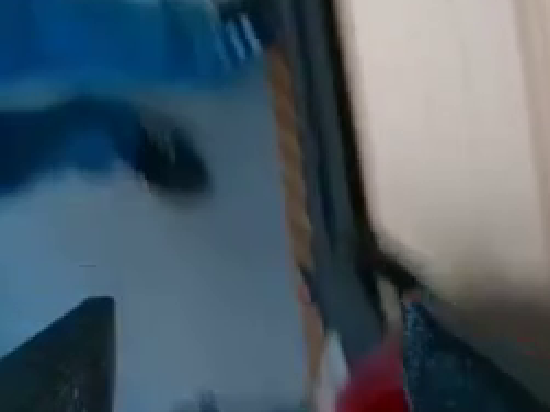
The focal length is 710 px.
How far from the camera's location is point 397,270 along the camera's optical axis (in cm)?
32.9

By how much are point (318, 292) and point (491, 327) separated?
0.262 ft

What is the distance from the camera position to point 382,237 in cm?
33.2

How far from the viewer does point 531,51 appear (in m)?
0.297

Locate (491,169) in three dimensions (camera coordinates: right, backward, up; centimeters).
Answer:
(8.8, -30.7, 1.5)

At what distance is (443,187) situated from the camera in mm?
316

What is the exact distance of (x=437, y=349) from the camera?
0.311ft

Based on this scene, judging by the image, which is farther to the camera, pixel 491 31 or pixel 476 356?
pixel 491 31

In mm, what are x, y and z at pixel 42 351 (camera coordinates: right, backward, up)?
(-27, -80, -17)

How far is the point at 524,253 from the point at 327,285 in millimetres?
87

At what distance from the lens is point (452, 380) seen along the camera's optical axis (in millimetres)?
91

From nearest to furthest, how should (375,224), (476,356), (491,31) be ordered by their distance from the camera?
(476,356)
(491,31)
(375,224)

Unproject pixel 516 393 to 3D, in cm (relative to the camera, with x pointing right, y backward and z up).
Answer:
(2.5, -7.8, -2.0)

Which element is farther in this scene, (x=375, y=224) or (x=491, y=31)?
(x=375, y=224)

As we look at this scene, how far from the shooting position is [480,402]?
0.084 meters

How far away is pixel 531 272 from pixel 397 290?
0.187 feet

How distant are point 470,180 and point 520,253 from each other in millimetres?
36

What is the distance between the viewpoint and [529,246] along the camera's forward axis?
302 millimetres

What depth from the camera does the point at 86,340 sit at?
8.2cm

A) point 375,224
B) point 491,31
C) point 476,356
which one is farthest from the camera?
point 375,224

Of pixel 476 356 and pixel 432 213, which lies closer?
pixel 476 356

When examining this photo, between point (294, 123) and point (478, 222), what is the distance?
10.3 centimetres

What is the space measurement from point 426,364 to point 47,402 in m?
0.052
